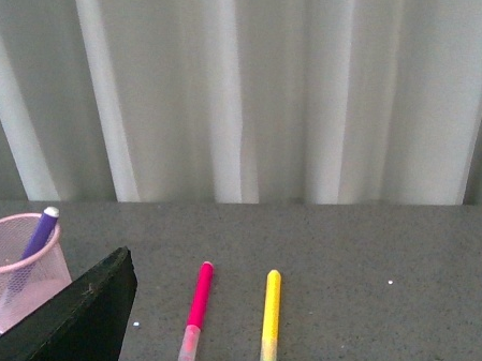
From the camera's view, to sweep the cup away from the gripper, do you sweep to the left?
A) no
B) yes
B
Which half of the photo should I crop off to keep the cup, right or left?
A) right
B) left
A
